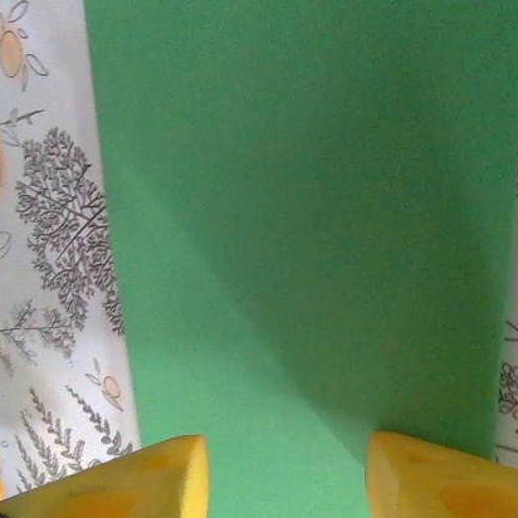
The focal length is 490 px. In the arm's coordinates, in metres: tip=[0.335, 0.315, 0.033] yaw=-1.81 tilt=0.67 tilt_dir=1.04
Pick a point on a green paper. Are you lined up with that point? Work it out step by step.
Green paper: pixel (309, 127)
Going straight down, the gripper lands at: (331, 420)
Gap right in the picture ≈ -0.003 m
Gap up in the picture ≈ 0.060 m
Picture right, in the arm's axes = (cos(yaw), sin(yaw)) = (cos(-1.81), sin(-1.81)) = (-0.237, -0.972)
Picture up, in the arm's axes = (-sin(yaw), cos(yaw)) = (0.972, -0.237)
Move = gap right × picture right + gap up × picture up = -0.003 × (-0.237, -0.972) + 0.060 × (0.972, -0.237) = (0.059, -0.011) m
New position = tip + move = (0.335, 0.315) + (0.059, -0.011) = (0.394, 0.304) m
Length of the move = √(0.059² + (-0.011)²) = 0.060 m
Lined up (within 0.02 m)? 0.060 ≥ 0.02, so no
